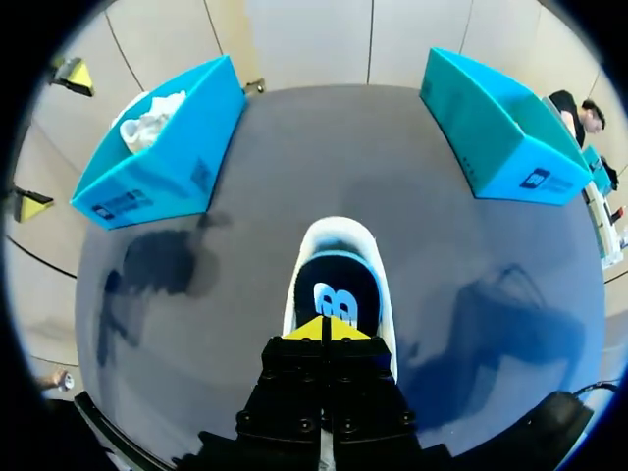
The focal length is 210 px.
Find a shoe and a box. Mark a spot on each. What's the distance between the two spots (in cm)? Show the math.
Shoe: pixel (339, 277), depth ≈ 12.2 cm
Box: pixel (180, 172), depth ≈ 19.8 cm
Gap in the image plane ≈ 21.7 cm
Depth gap = 19.8 - 12.2 = 7.6 cm
Total distance = sqrt(gap in the image plane^2 + depth gap^2) = sqrt(21.7^2 + 7.6^2) = 23.0 cm
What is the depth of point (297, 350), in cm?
7.2
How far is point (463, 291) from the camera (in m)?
0.211
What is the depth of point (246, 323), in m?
0.213
